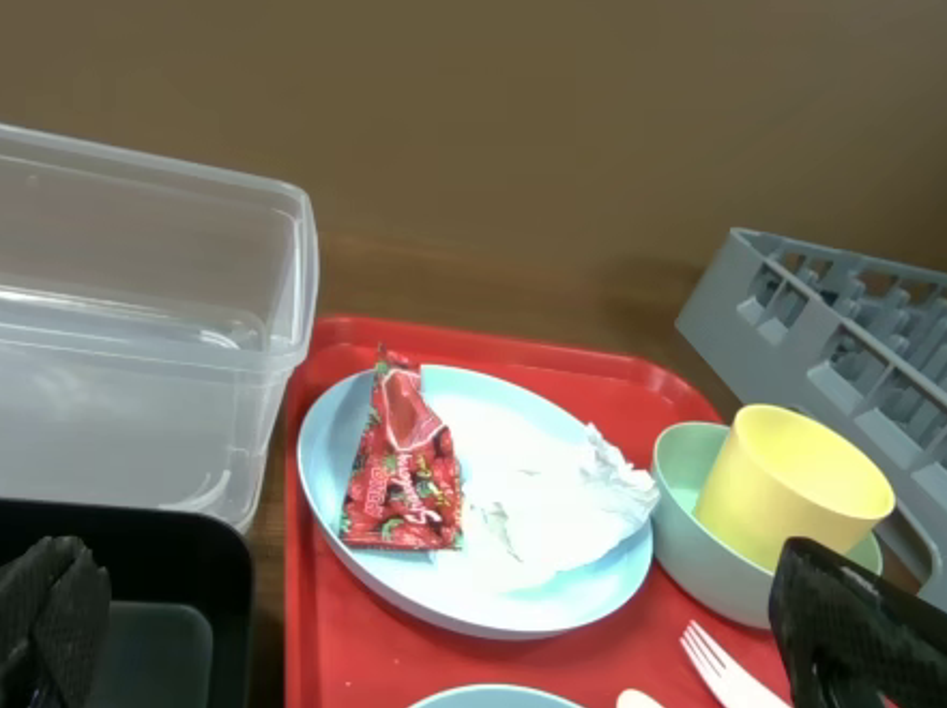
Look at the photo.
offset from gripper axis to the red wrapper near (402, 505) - 0.017 metres left, 0.151 metres down.
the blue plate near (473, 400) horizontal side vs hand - Right.
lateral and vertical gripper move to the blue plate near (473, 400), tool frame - 0.021 metres right, 0.158 metres down.
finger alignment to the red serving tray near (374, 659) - 0.025 metres left, 0.165 metres down.
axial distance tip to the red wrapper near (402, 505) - 0.192 metres.
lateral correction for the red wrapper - 0.017 metres left.
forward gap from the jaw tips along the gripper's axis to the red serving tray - 0.117 metres.
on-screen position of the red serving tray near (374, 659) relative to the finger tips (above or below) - Below.
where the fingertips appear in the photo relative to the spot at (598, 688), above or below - Above.
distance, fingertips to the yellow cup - 0.263 metres.
